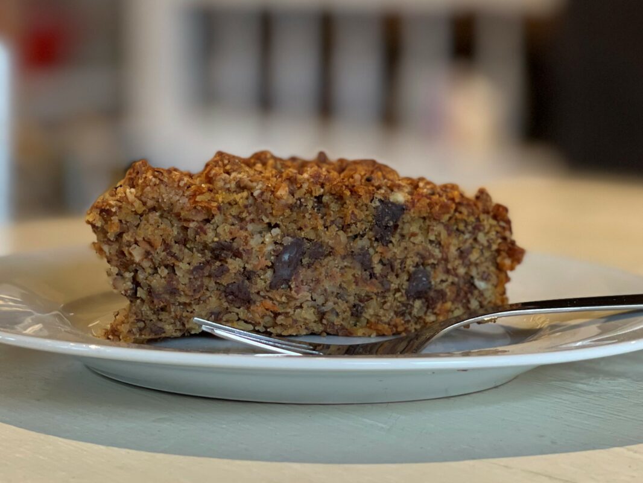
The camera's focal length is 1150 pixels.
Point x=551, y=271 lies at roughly 36 cm from the camera.
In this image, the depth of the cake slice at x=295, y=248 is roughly 30 cm.
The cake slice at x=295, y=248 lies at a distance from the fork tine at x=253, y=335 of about 3 cm.
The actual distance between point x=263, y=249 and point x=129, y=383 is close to 5 cm.
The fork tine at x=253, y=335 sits 28 cm from the camera.
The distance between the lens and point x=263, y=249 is 30 cm.
